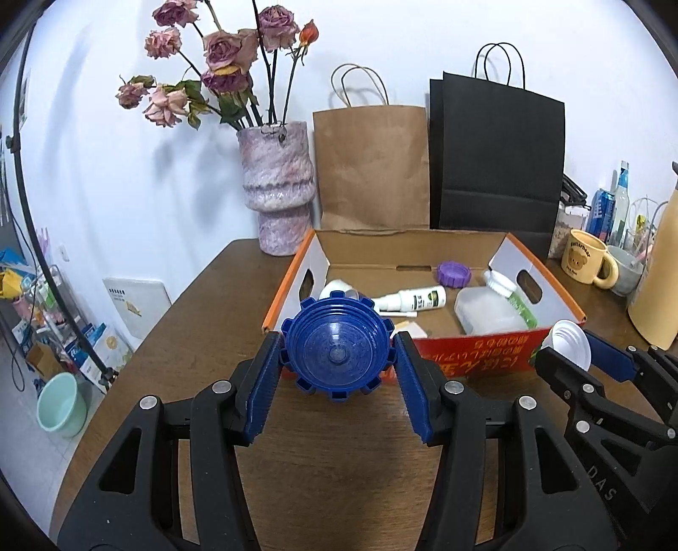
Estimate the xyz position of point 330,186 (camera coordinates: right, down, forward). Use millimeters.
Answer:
(-12, -150, 459)

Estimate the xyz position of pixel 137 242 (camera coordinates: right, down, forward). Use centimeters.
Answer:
(-62.6, -8.1, 64.0)

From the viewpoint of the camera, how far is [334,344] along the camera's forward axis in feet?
0.39

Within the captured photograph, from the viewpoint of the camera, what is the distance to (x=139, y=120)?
448 millimetres

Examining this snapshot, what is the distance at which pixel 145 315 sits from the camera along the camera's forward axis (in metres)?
0.79

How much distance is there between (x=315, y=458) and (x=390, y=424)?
0.231 feet

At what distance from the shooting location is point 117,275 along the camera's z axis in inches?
28.76

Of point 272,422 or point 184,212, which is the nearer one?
point 272,422

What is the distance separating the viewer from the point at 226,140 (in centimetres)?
47.8

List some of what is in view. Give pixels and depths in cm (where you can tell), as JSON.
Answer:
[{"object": "notched blue cap", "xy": [337, 344], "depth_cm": 11.9}, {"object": "dried roses", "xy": [212, 63], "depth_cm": 22.6}, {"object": "white wall", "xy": [106, 170]}]

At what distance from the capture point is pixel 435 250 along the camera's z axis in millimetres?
390

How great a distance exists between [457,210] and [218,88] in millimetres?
408

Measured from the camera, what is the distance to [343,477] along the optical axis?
0.501 ft

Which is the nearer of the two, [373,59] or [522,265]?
[522,265]

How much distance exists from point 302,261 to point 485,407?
0.906ft

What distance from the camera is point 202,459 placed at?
0.137 feet

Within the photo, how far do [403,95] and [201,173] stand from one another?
1.529 feet

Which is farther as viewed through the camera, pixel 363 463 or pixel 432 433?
pixel 363 463
